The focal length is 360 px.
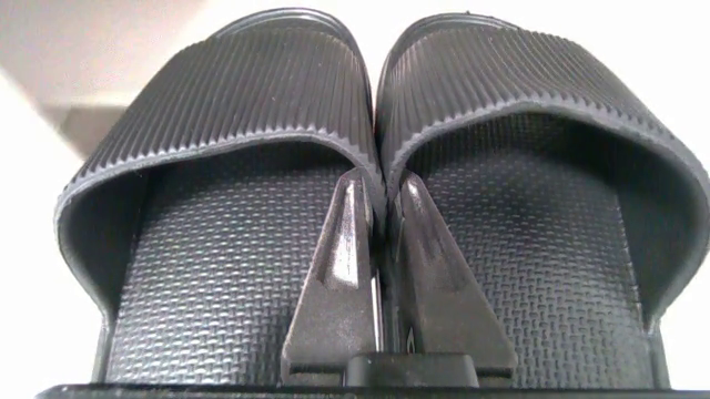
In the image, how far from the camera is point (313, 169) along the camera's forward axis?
14.1 centimetres

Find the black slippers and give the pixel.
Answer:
(266, 144)

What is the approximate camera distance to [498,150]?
0.15 m

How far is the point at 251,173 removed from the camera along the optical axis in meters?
0.14

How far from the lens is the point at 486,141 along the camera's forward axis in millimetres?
146

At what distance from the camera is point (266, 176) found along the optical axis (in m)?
0.14

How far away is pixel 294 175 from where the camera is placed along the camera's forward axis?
0.14 m
